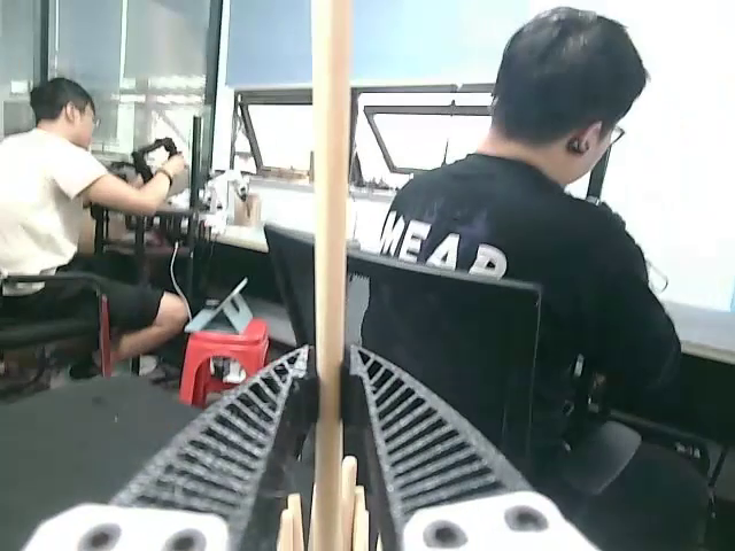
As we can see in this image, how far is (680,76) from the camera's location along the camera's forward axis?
149.2 centimetres

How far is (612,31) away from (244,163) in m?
1.77

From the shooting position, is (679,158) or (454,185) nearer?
(454,185)

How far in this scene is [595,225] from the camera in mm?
647

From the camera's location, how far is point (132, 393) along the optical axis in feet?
2.00

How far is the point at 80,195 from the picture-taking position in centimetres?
152.0

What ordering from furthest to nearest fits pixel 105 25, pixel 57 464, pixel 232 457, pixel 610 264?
pixel 105 25, pixel 610 264, pixel 57 464, pixel 232 457

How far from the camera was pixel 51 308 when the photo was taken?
1.49 metres

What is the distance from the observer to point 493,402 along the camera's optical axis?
0.66 meters

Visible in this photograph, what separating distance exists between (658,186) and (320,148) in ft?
5.58

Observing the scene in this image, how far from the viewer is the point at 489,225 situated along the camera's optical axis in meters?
0.67

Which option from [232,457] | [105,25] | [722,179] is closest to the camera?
[232,457]

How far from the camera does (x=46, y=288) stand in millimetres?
1462

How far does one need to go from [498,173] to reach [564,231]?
0.398 feet

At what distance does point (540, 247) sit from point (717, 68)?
1.22 m

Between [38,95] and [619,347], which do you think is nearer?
[619,347]

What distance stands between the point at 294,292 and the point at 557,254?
0.37 meters

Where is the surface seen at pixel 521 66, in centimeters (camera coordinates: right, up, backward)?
(21.1, 26.7, -68.4)

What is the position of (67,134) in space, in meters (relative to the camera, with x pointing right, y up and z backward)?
(-0.882, 0.406, -1.572)

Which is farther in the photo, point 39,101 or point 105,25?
point 105,25

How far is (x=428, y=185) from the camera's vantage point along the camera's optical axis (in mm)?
765

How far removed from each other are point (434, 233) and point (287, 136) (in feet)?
4.79

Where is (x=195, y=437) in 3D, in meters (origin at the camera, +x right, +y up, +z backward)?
(-0.029, -0.030, -0.093)
